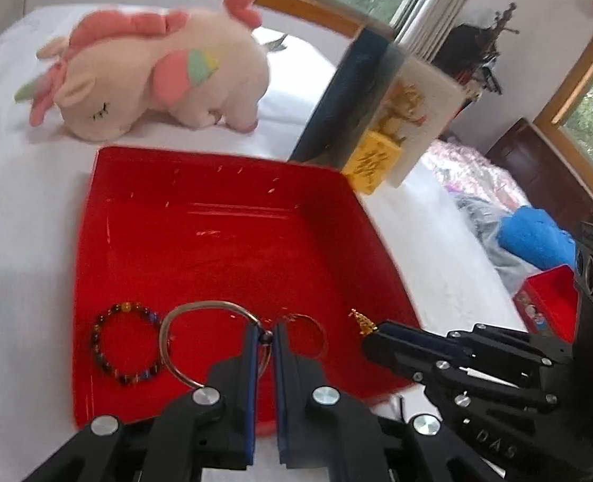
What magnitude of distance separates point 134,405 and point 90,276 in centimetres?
10.4

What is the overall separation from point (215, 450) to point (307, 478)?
7.36 inches

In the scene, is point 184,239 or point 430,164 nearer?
point 184,239

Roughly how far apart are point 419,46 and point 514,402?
2.308m

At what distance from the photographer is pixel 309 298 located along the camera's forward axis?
1.011 feet

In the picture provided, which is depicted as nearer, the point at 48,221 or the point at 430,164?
the point at 48,221

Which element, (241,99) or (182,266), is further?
(241,99)

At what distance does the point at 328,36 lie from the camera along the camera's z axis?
5.727 feet

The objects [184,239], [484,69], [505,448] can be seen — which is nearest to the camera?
[505,448]

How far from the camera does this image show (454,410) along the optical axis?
10.9 centimetres

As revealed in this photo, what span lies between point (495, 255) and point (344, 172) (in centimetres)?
60.3

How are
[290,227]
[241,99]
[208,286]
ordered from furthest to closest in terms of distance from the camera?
1. [241,99]
2. [290,227]
3. [208,286]

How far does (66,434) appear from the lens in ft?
0.476

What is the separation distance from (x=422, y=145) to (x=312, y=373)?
0.469 meters

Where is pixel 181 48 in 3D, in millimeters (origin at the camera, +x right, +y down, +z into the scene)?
(-119, -211, 292)

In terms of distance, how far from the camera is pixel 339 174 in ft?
1.126

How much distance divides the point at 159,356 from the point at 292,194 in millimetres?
220

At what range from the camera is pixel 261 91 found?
40.3cm

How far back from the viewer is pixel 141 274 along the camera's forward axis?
0.814 ft

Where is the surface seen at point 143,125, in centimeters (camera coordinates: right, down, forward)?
(-19.5, -15.3, 37.0)

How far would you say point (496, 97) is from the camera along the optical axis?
2.164 metres

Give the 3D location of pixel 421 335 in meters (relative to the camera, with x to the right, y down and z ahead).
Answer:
(0.070, 0.051, 0.167)

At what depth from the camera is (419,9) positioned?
163.8 cm
